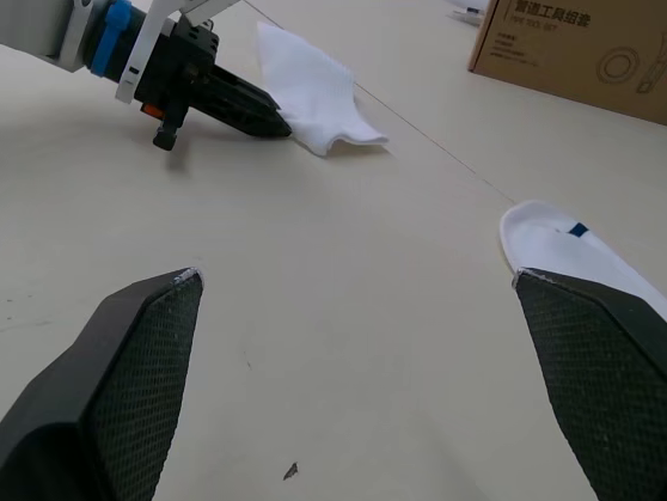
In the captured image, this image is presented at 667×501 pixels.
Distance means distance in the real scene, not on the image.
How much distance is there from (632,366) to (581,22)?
0.625 meters

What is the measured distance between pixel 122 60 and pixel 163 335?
27.5 cm

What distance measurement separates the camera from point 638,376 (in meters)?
0.065

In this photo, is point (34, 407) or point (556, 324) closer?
point (34, 407)

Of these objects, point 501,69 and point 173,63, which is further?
point 501,69

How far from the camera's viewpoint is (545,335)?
9.2 centimetres

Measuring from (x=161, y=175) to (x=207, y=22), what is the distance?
110 millimetres

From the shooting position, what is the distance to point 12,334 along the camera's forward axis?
0.203 metres

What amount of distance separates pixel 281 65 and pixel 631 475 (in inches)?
17.79

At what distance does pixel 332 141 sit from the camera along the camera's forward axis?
14.49 inches

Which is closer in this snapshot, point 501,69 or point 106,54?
point 106,54

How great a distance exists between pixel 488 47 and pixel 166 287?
0.631 m

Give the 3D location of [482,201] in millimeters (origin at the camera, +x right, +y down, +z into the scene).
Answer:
(117, -39, 369)

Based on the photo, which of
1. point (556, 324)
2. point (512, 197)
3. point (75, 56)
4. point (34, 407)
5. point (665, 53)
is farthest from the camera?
point (665, 53)

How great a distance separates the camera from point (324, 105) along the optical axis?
417 millimetres

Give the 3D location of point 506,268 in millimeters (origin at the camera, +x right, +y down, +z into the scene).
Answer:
(114, 12, 311)

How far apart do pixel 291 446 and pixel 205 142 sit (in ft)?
0.768

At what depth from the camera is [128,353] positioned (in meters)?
0.064

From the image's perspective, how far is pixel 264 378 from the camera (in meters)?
0.208

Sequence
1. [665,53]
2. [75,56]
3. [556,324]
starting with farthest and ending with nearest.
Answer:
[665,53], [75,56], [556,324]

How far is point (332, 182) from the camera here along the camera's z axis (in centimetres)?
34.4

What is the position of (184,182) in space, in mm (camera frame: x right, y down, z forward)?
(-98, -45, 304)

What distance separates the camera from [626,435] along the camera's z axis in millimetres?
68
